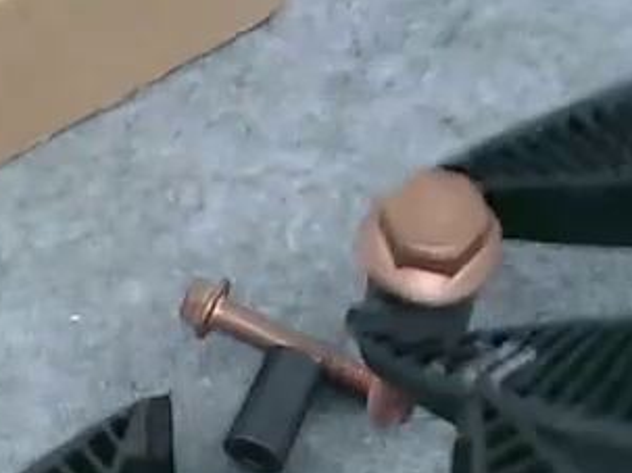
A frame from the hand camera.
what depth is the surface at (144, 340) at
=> 28.9 cm
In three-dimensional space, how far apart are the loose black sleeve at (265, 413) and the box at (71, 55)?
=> 14.5 cm
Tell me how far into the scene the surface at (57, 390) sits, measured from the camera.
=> 27.4 cm
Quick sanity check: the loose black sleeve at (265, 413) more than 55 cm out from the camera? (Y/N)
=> N
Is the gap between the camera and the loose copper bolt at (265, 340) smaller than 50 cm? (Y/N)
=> Y
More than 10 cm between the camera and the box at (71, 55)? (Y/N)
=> Y
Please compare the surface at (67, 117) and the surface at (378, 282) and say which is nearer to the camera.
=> the surface at (378, 282)
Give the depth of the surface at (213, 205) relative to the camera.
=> 32.6 cm
